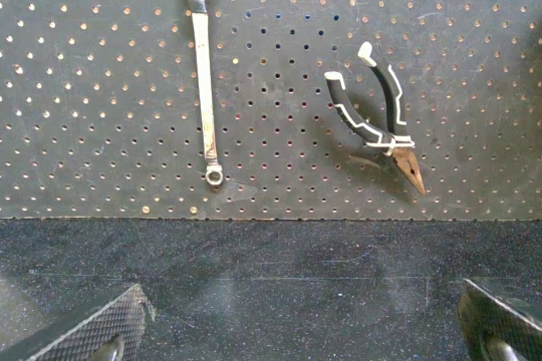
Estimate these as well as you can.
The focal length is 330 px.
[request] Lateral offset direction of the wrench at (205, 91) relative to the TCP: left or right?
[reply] left
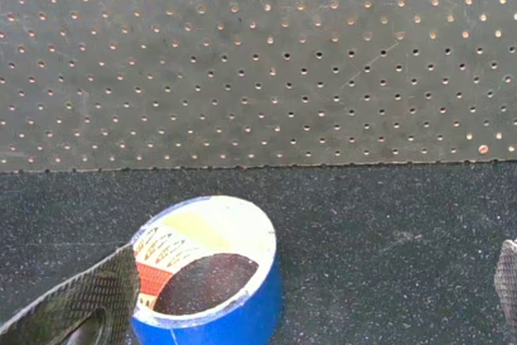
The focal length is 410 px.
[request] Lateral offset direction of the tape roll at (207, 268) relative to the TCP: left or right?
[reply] left
